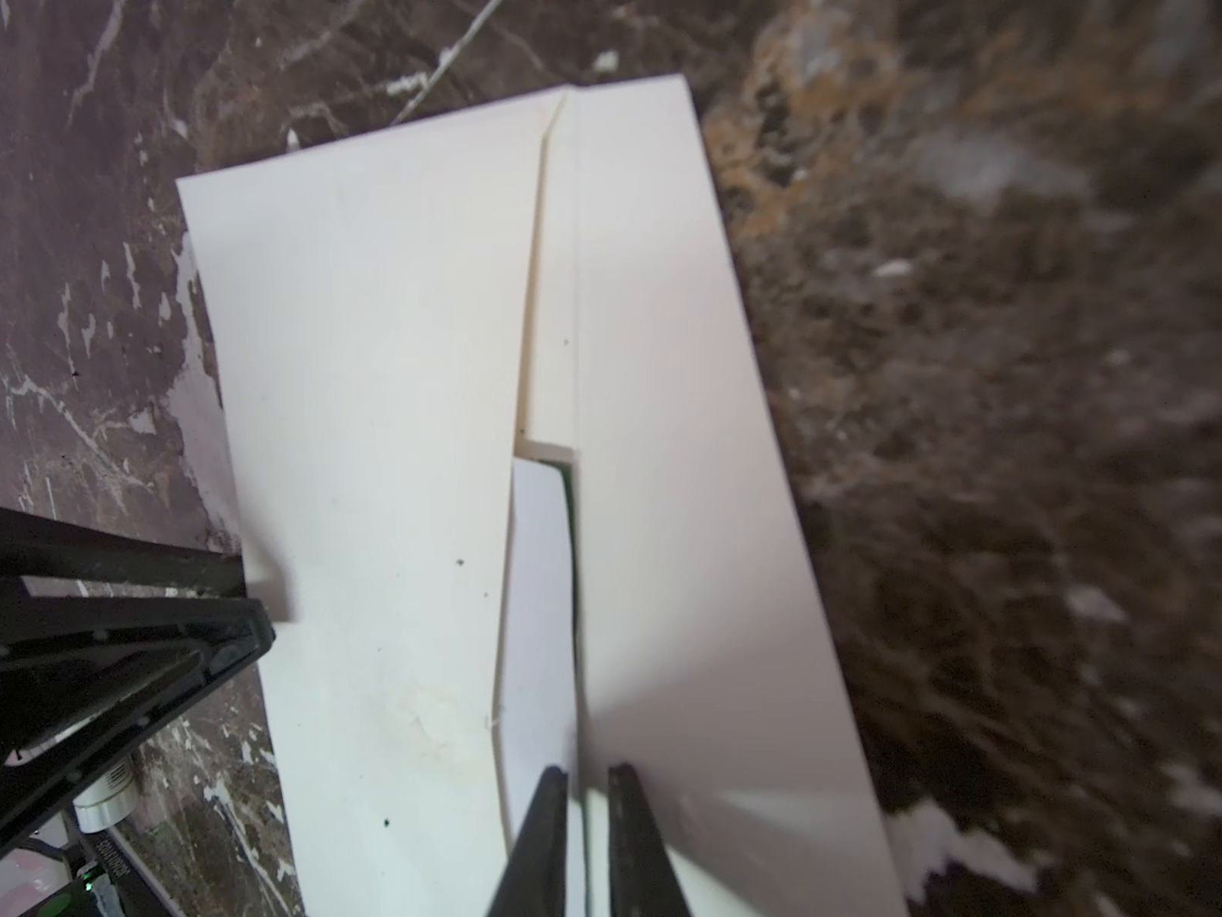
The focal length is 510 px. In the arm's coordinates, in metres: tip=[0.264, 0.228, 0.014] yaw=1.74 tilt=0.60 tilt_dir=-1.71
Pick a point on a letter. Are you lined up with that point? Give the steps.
Letter: at (538, 594)
Where the gripper would land if lowered straight down: (588, 743)
Gap right in the picture ≈ -0.012 m
Gap up in the picture ≈ 0.025 m
Picture right, in the arm's axes = (cos(yaw), sin(yaw)) = (cos(1.74), sin(1.74)) = (-0.168, 0.986)
Picture up, in the arm's axes = (-sin(yaw), cos(yaw)) = (-0.986, -0.168)
Move = gap right × picture right + gap up × picture up = -0.012 × (-0.168, 0.986) + 0.025 × (-0.986, -0.168) = (-0.023, -0.016) m
Goal = tip + move = (0.264, 0.228) + (-0.023, -0.016) = (0.241, 0.212) m
Distance to move = √((-0.023)² + (-0.016)²) = 0.028 m
Lined up (within 0.02 m)? 0.028 ≥ 0.02, so no
